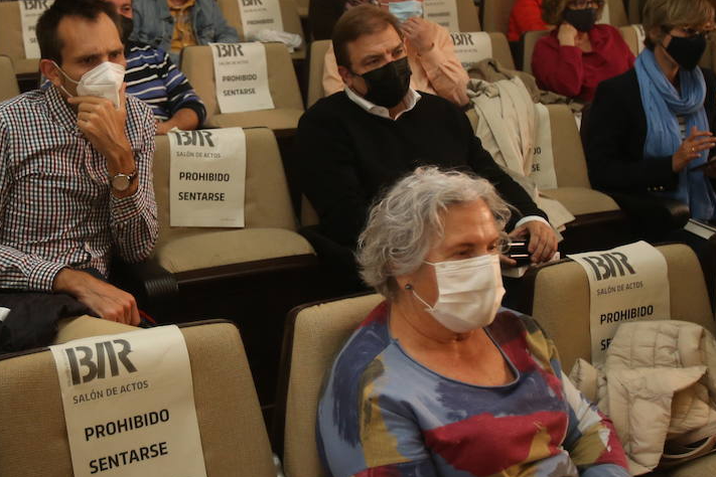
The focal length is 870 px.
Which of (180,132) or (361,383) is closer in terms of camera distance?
(361,383)

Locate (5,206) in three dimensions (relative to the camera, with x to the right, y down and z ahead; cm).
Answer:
(-86, -8, 205)

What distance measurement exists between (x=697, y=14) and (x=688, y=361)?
1607 millimetres

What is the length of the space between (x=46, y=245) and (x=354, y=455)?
1.01m

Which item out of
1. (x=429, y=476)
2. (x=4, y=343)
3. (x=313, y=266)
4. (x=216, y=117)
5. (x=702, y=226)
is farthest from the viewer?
(x=216, y=117)

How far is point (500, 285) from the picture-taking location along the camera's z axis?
62.9 inches

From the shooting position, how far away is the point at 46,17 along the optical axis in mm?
2140

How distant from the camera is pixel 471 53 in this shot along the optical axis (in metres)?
4.17

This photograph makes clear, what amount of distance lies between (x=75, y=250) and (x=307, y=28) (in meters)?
3.42

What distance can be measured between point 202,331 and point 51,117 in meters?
0.81

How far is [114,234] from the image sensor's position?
2203mm

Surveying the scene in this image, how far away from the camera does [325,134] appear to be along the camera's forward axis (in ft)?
8.27

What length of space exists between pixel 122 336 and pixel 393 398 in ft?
1.58

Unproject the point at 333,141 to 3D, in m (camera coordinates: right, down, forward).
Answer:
(-0.07, -0.28, 2.52)

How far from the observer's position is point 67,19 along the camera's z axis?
2099 mm

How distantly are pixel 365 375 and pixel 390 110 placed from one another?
1.20 m

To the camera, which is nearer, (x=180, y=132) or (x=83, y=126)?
(x=83, y=126)

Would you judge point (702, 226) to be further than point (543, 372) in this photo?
Yes

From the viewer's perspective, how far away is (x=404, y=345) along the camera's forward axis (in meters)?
1.60

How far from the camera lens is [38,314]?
1.87 m

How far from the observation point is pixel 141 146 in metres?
2.23

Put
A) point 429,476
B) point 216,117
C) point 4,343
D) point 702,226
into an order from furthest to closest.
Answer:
1. point 216,117
2. point 702,226
3. point 4,343
4. point 429,476

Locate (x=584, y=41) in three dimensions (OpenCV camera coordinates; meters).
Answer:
(1.03, -0.91, 4.12)
